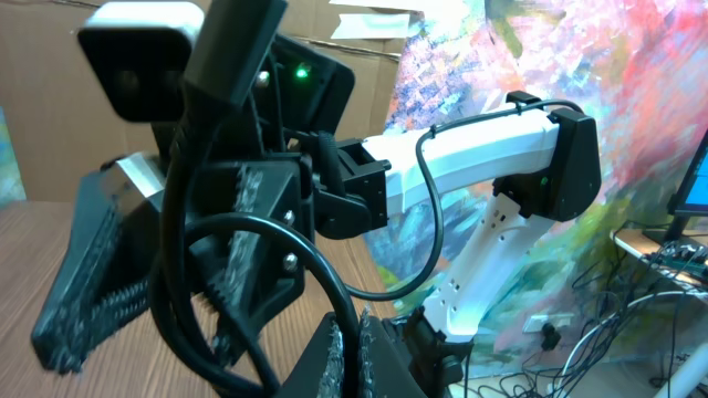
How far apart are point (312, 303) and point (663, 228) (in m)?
1.423

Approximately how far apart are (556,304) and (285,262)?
163.7 cm

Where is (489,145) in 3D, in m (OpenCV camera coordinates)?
(0.121, -0.049, 0.324)

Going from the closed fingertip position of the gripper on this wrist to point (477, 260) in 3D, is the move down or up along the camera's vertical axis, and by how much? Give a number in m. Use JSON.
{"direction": "down", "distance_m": 0.040}

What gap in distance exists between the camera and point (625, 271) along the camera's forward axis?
126.8cm

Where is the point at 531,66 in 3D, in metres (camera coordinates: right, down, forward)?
(0.456, -0.344, 0.927)

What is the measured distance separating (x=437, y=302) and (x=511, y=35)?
725mm

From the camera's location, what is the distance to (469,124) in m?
0.337

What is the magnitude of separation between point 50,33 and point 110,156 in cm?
25.6

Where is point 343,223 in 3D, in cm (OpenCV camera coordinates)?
(-0.9, 1.8, 27.3)

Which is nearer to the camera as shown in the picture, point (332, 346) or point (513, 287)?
point (332, 346)

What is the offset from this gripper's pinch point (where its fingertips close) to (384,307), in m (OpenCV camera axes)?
(0.059, 0.187, 0.636)

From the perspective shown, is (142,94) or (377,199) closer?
(142,94)

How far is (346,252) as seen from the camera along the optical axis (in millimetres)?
872

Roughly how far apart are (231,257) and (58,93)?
0.866 m

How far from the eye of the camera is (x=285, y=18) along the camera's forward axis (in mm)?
761

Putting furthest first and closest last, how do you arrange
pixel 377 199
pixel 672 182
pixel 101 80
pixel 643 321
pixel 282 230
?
pixel 643 321 > pixel 672 182 > pixel 377 199 > pixel 101 80 > pixel 282 230

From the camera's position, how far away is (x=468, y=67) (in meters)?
0.895

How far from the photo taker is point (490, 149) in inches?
12.86

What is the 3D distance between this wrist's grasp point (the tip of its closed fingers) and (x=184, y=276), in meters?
0.052

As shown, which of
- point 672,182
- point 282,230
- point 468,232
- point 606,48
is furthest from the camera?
point 672,182

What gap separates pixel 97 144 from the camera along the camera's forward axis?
794 millimetres

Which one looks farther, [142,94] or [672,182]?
[672,182]

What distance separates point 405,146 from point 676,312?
7.100 feet

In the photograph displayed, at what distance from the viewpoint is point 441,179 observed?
32.0 cm

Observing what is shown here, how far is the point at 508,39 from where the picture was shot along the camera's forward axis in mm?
879

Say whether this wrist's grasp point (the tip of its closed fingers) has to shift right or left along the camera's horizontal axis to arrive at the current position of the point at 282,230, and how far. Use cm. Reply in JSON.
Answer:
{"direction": "left", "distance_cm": 1.8}
